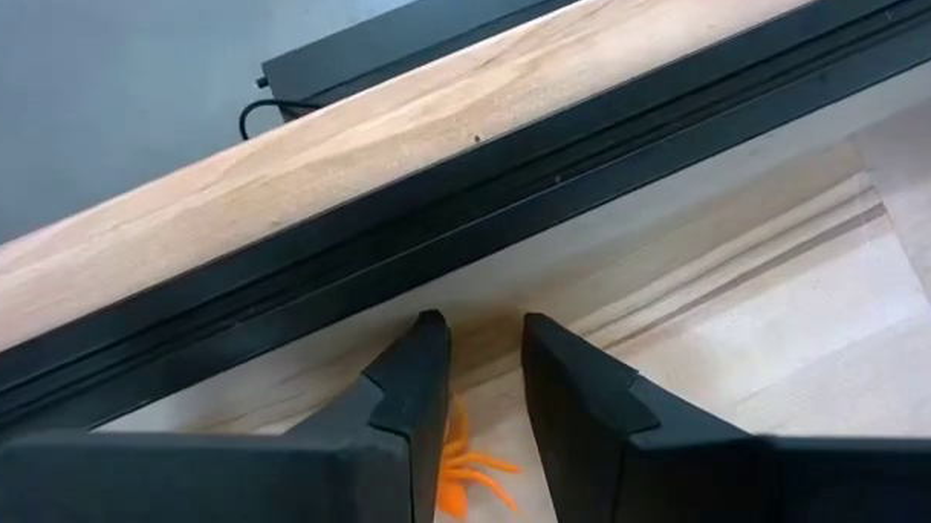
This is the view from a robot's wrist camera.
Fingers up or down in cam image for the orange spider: Down.
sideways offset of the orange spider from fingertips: Left 0.7 centimetres.
